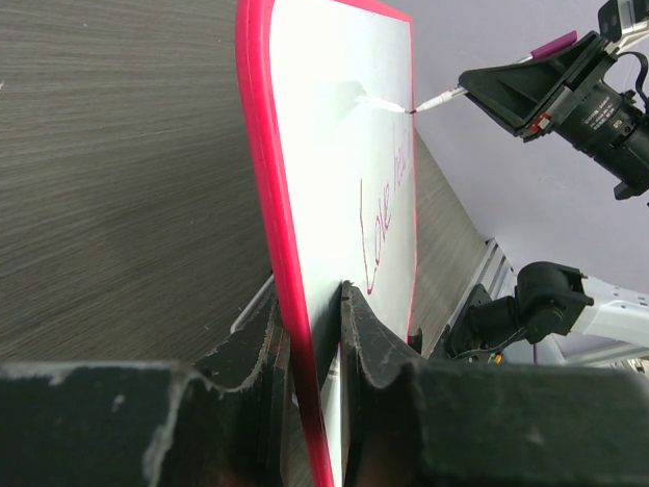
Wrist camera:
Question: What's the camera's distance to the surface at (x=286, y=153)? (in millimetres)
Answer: 94 mm or so.

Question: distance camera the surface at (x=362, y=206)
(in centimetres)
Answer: 18.1 cm or so.

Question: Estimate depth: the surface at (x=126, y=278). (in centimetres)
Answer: I'd estimate 26.1 cm.

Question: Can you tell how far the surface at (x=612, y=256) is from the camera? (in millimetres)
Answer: It's 745 mm away.

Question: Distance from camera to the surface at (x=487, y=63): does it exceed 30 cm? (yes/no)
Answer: yes

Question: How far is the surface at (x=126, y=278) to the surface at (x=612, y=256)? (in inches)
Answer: 32.1 in or so.

